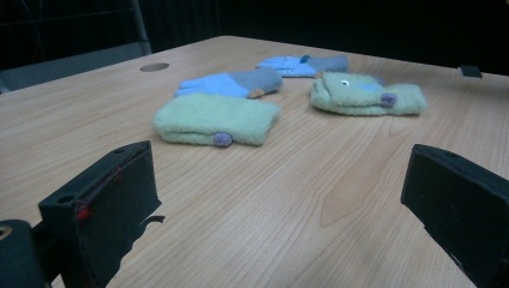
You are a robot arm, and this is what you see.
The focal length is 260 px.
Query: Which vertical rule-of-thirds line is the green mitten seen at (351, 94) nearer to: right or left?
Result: right
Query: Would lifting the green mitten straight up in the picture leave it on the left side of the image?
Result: no
